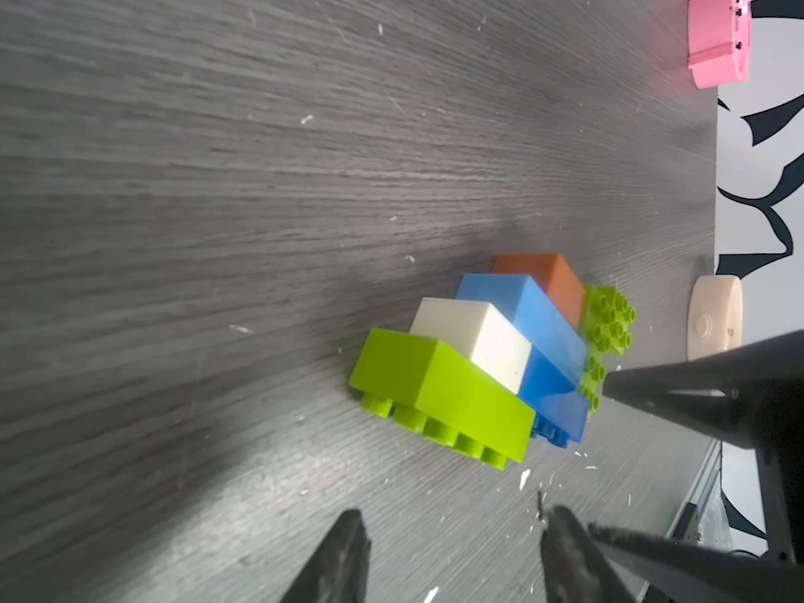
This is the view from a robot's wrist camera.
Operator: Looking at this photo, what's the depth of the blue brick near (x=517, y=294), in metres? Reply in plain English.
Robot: Relative to the camera, the blue brick near (x=517, y=294) sits at a depth of 0.139 m.
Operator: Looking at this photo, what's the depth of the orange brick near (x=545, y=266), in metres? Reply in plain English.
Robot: Relative to the camera, the orange brick near (x=545, y=266) sits at a depth of 0.162 m.
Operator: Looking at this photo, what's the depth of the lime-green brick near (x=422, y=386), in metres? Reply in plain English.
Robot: Relative to the camera, the lime-green brick near (x=422, y=386) sits at a depth of 0.106 m.
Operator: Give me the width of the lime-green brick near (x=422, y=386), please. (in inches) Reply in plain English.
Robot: The lime-green brick near (x=422, y=386) measures 0.9 in across.
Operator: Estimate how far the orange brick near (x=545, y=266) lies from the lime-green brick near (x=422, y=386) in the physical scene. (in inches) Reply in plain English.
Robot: Between the lime-green brick near (x=422, y=386) and the orange brick near (x=545, y=266), the distance is 3.1 in.
